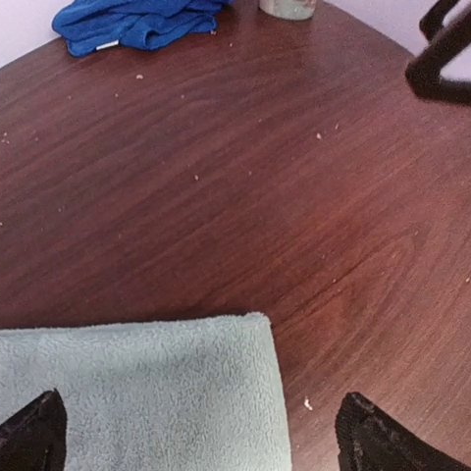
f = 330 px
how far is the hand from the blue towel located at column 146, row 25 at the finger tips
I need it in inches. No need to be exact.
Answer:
14
